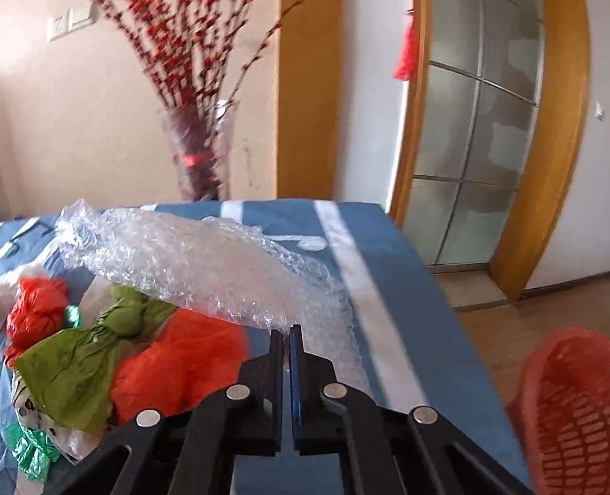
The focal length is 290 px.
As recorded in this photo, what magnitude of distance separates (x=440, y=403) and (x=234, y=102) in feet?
1.51

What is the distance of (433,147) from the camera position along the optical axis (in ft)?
3.66

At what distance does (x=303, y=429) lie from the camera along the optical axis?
0.07m

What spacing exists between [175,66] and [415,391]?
0.46 metres

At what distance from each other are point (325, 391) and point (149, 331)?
5.65 inches

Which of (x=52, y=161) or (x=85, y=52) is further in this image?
(x=52, y=161)

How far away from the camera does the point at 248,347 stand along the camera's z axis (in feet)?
0.66

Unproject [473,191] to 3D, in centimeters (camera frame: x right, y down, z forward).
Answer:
(84.7, -29.0, 125.9)

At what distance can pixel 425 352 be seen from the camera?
0.21 m

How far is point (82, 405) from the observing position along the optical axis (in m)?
0.11

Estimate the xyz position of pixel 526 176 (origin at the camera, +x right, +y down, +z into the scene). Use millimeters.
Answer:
(1193, -393, 1188)

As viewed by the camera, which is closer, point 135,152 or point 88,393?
point 88,393

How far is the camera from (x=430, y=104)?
100.5 centimetres

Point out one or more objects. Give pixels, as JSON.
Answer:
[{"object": "bubble wrap sheet", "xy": [202, 267]}, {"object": "wood-framed glass door", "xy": [475, 122]}, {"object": "red mesh bin", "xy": [587, 431]}]

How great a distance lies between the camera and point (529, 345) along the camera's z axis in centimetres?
108.5

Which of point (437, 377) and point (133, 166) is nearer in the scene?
point (437, 377)

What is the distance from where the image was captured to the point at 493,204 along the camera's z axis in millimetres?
1321

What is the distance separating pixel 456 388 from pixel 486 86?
1.34 metres
